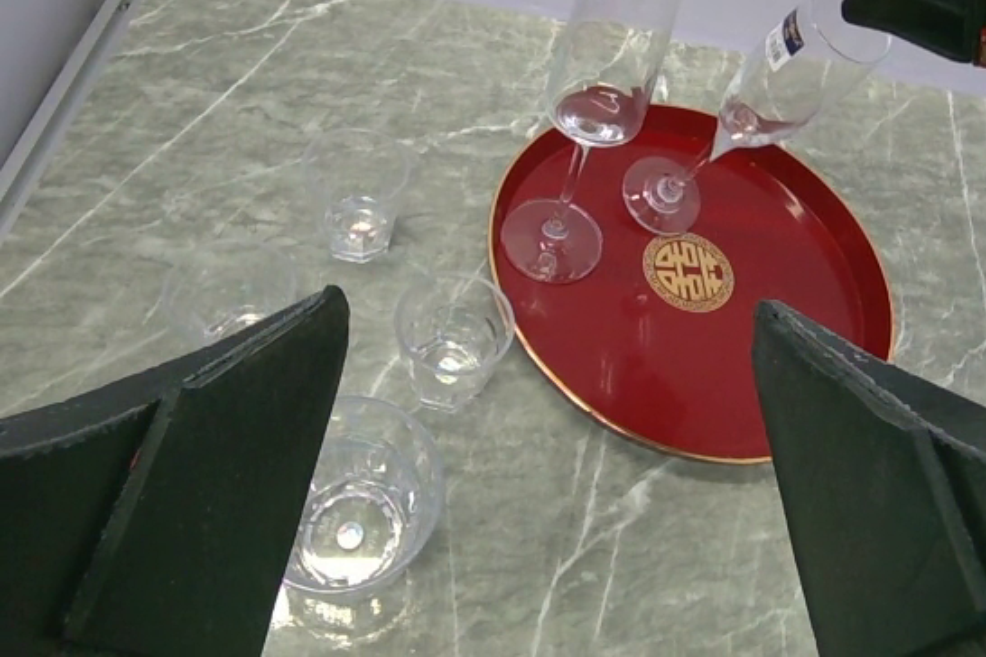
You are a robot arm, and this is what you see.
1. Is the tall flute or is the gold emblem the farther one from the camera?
The gold emblem
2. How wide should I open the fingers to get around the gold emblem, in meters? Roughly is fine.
0.07m
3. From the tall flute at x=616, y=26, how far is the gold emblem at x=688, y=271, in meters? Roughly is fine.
0.23m
